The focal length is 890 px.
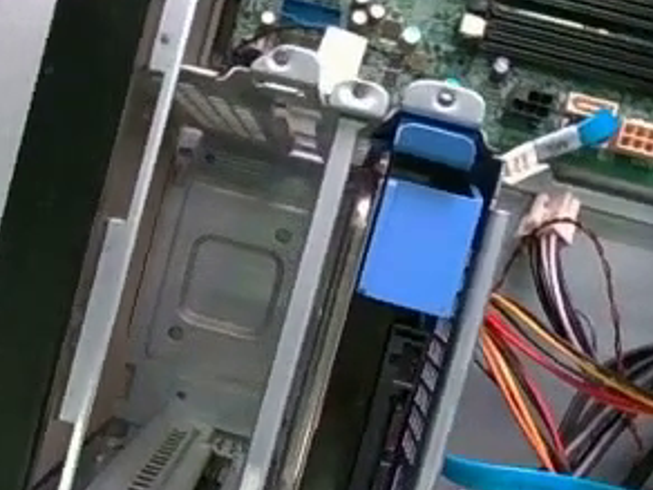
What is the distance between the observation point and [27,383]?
176mm

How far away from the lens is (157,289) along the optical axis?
34.6cm

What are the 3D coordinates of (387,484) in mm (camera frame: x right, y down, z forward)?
(14, 54, 199)

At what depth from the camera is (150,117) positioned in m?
0.19

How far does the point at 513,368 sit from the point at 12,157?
0.693 ft

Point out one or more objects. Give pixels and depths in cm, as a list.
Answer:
- disk (379,412): 19.8 cm
- metal drive cage (213,278): 34.7 cm

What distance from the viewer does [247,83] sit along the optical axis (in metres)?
0.21

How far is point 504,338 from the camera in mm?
290

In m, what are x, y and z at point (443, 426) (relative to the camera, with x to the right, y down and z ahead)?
(0.026, 0.041, 0.204)

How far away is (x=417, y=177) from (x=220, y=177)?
162 millimetres

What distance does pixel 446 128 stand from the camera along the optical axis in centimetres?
19.4

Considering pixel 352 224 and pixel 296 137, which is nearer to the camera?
pixel 352 224

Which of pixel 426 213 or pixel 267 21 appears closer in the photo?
pixel 426 213

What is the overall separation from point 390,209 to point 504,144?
15.6 cm

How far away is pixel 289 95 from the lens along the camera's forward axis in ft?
0.69

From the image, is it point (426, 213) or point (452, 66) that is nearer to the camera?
point (426, 213)

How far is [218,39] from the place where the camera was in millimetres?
330

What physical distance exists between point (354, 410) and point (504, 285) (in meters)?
0.16
